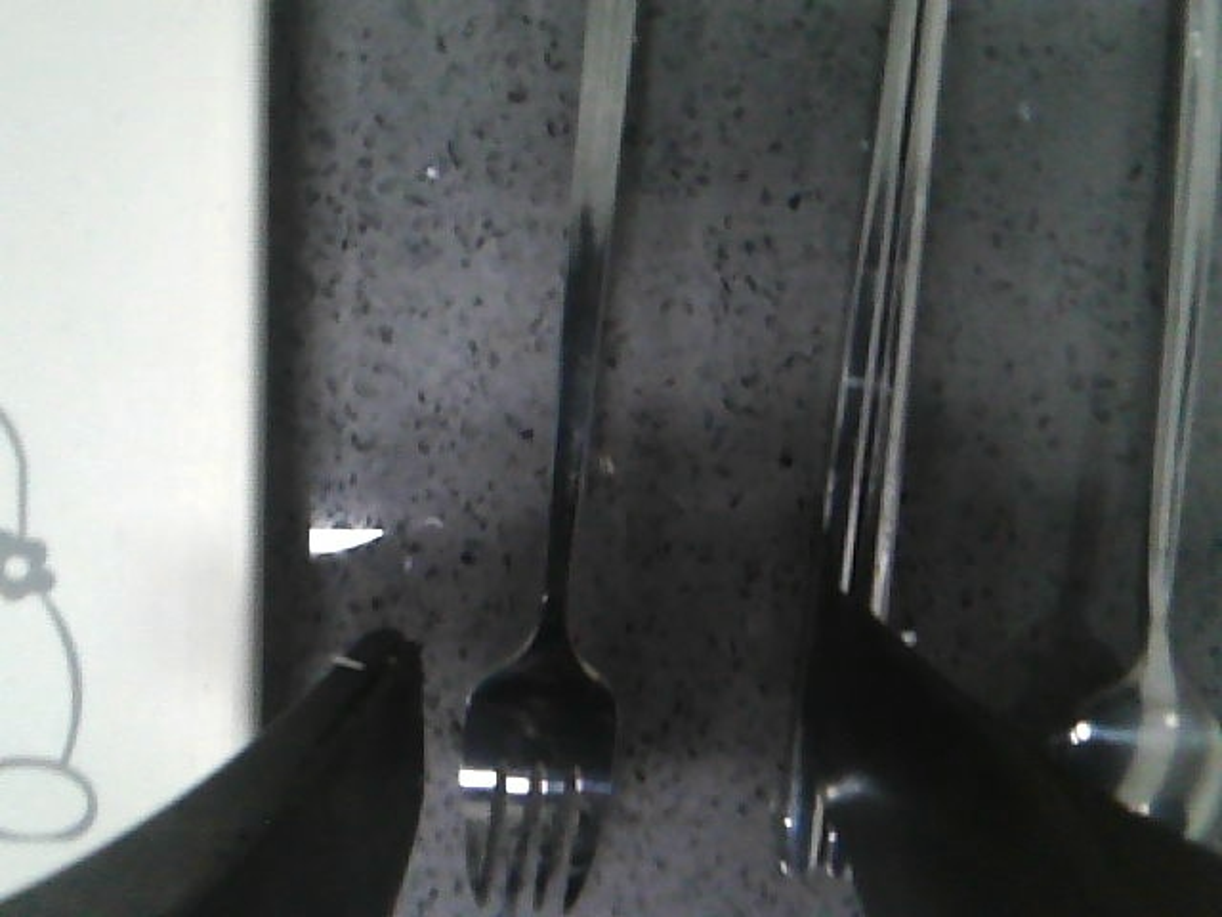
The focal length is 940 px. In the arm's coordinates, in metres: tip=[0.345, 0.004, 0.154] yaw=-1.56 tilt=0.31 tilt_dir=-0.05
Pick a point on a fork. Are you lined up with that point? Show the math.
Fork: at (556, 633)
Where the gripper would land: (621, 617)
Offset right in the image ≈ -0.011 m
Offset up in the image ≈ -0.002 m
Image right, in the arm's axes = (cos(yaw), sin(yaw)) = (cos(-1.56), sin(-1.56)) = (0.011, -1.000)
Image up, in the arm's axes = (-sin(yaw), cos(yaw)) = (1.000, 0.011)
Move = offset right * image right + offset up * image up = -0.011 * (0.011, -1.000) + (-0.002) * (1.000, 0.011) = (-0.002, 0.011) m
Target = tip + move = (0.345, 0.004) + (-0.002, 0.011) = (0.343, 0.015) m
Length of the move = sqrt((-0.002)^2 + 0.011^2) = 0.011 m
Lined up (within 0.02 m)? 0.011 < 0.02, so yes
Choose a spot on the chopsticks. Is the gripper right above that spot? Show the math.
Chopsticks: at (883, 383)
Where the gripper would land: (621, 617)
Offset right in the image ≈ 0.043 m
Offset up in the image ≈ 0.038 m
Image right, in the arm's axes = (cos(yaw), sin(yaw)) = (cos(-1.56), sin(-1.56)) = (0.011, -1.000)
Image up, in the arm's axes = (-sin(yaw), cos(yaw)) = (1.000, 0.011)
Move = offset right * image right + offset up * image up = 0.043 * (0.011, -1.000) + 0.038 * (1.000, 0.011) = (0.038, -0.043) m
Target = tip + move = (0.345, 0.004) + (0.038, -0.043) = (0.383, -0.039) m
Length of the move = sqrt(0.038^2 + (-0.043)^2) = 0.057 m
Lined up (within 0.02 m)? 0.057 >= 0.02, so no
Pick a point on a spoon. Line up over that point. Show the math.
Spoon: at (1169, 575)
Where the gripper would land: (621, 617)
Offset right in the image ≈ 0.092 m
Offset up in the image ≈ 0.004 m
Image right, in the arm's axes = (cos(yaw), sin(yaw)) = (cos(-1.56), sin(-1.56)) = (0.011, -1.000)
Image up, in the arm's axes = (-sin(yaw), cos(yaw)) = (1.000, 0.011)
Move = offset right * image right + offset up * image up = 0.092 * (0.011, -1.000) + 0.004 * (1.000, 0.011) = (0.005, -0.092) m
Target = tip + move = (0.345, 0.004) + (0.005, -0.092) = (0.350, -0.088) m
Length of the move = sqrt(0.005^2 + (-0.092)^2) = 0.092 m
Already lined up (within 0.02 m)? 0.092 >= 0.02, so no
